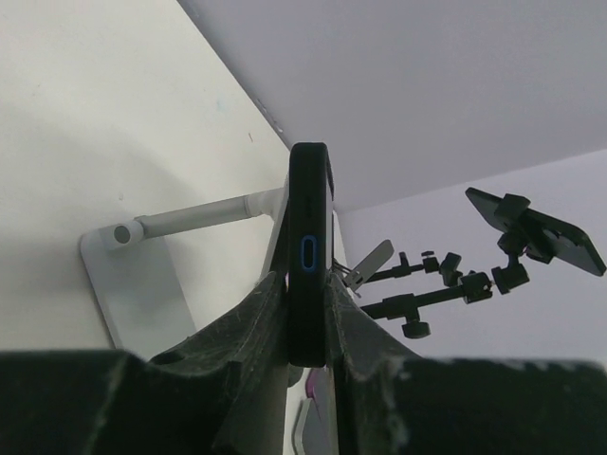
- What's the span of the phone at (x=309, y=208) along its longest direction?
A) 4.6 centimetres
B) 7.0 centimetres
C) 3.0 centimetres
- B) 7.0 centimetres
- width of the phone at (x=309, y=208), in cm?
- 1.4 centimetres
